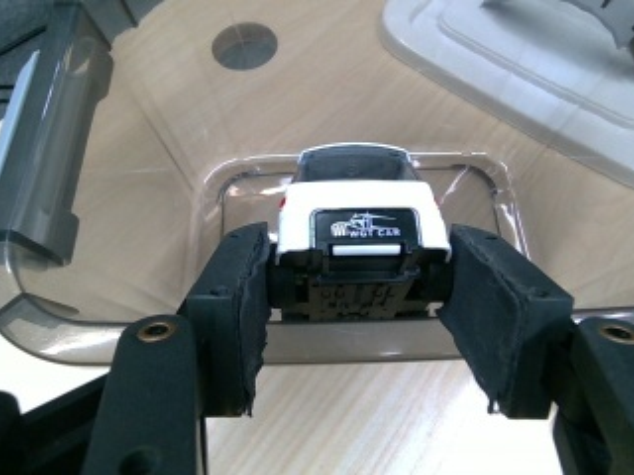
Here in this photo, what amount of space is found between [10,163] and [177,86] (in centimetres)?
19.5

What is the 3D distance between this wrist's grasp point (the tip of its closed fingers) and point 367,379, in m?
0.13

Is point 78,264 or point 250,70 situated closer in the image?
point 78,264

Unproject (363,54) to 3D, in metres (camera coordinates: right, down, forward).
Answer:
(0.035, -0.137, 0.320)

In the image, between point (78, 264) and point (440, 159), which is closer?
point (78, 264)

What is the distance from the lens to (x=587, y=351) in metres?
0.06

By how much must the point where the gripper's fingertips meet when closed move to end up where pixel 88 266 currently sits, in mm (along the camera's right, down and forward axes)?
(-91, 3, 38)

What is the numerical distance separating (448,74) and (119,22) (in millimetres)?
216

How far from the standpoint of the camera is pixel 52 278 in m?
0.13

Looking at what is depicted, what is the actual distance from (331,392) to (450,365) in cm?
6.5

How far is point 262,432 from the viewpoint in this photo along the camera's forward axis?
0.707 feet

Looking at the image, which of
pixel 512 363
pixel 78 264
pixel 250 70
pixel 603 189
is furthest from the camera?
pixel 250 70

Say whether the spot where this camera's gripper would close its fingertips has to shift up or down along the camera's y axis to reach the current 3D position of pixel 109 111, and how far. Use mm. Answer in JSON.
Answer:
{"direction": "up", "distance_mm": 60}

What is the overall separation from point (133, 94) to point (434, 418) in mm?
214

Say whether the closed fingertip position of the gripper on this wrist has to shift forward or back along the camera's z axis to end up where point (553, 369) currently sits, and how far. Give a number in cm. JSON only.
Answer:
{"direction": "back", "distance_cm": 4.4}

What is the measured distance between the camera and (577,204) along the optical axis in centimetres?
26.4

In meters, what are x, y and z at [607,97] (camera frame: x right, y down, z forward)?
(0.200, -0.096, 0.292)

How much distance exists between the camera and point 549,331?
2.75 inches

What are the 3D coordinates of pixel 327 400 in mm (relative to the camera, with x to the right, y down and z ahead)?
(6, 84, 221)

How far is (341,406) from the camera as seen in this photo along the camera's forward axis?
0.720 ft

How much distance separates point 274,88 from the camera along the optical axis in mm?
309

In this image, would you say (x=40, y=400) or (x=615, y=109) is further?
(x=615, y=109)

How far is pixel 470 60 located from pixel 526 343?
0.941ft

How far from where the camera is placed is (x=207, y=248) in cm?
25.4

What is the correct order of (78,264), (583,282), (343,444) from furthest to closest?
1. (583,282)
2. (343,444)
3. (78,264)

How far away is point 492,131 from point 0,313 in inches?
11.13

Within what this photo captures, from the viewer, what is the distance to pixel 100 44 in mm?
172
